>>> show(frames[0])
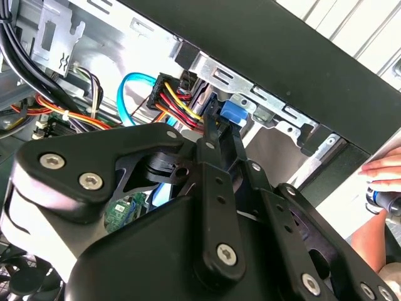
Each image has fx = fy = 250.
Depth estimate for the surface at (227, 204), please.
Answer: around 8.3cm
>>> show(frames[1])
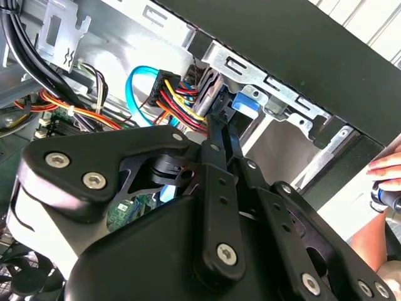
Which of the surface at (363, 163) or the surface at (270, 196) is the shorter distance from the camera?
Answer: the surface at (270, 196)
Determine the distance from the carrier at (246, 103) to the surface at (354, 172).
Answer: around 8.3cm
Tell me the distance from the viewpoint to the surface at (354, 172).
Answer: around 15.6cm
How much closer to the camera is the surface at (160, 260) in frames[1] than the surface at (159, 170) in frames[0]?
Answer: 4.9cm
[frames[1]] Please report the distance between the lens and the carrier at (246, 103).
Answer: around 14.9cm
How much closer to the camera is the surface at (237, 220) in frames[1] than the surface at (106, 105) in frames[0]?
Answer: 24.2cm
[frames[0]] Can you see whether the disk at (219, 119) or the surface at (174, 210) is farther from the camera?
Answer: the disk at (219, 119)
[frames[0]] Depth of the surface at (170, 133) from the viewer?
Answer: around 11.5cm
